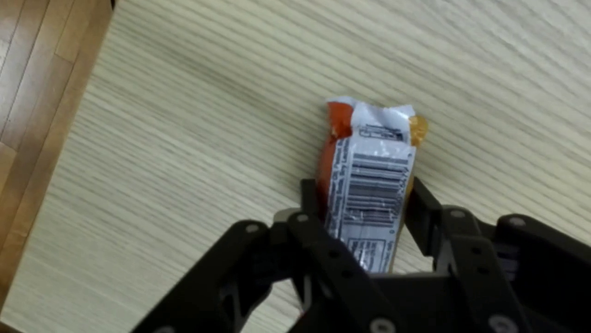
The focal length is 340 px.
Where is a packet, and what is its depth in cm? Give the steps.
Pixel: (376, 135)
Endpoints: (317, 178), (410, 191)
Apparent span = sqrt((410 - 317)^2 + (191 - 178)^2) = 94 px
Physical span ≈ 4.2 cm
Distance = focal length * physical span / apparent span = 340 * 4.2 / 94 = 15.2 cm
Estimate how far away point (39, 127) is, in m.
1.011
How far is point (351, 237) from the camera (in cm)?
14.9
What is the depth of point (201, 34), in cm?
16.1
